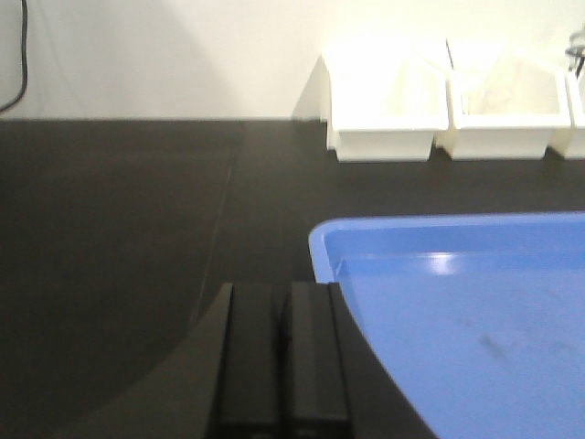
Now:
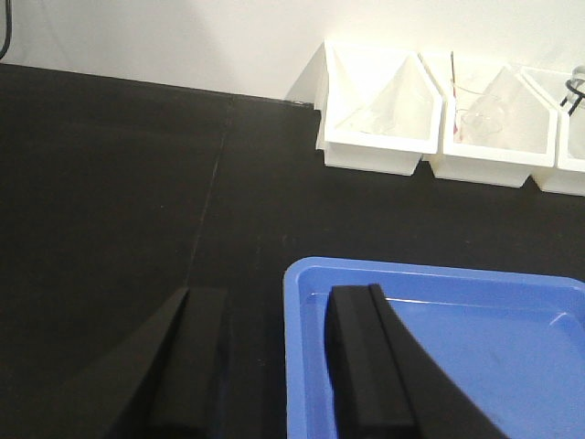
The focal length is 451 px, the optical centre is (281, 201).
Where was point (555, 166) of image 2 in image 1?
[573, 125]
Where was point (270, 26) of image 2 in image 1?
[267, 46]
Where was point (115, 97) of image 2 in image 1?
[127, 131]
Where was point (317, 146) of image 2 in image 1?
[328, 147]
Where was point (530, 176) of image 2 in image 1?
[549, 147]
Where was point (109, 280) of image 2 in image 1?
[129, 269]
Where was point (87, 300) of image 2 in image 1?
[107, 287]
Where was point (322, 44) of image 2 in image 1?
[319, 56]
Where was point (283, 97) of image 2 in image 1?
[289, 115]
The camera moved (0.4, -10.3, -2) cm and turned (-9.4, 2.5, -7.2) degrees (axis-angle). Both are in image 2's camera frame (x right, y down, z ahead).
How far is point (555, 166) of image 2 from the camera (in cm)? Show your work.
Match in image 1: (573, 125)
Lens distortion: small
Without the rotation = (573, 125) rotated by (9.4, -2.5, 7.2) degrees = (567, 87)
Shift in y = 87 - 166 = -79 px
Pixels from centre = 87 - 201 = -114 px
Depth = (focal length · move down - pixels from centre · move ahead) / shift = (451 · (-10.3) - (-114) · (-2)) / (-79) = (-4645.3 - 228) / (-79) = -4873.3 / (-79) = 61.7 cm
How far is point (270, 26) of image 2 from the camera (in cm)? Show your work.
Match in image 1: (267, 46)
Lens distortion: small
Without the rotation = (267, 46) rotated by (9.4, -2.5, 7.2) degrees = (271, -45)
Shift in y = -45 - 26 = -71 px
Pixels from centre = -45 - 201 = -246 px
Depth = (focal length · move down - pixels from centre · move ahead) / shift = (451 · (-10.3) - (-246) · (-2)) / (-71) = (-4645.3 - 492) / (-71) = -5137.3 / (-71) = 72.4 cm
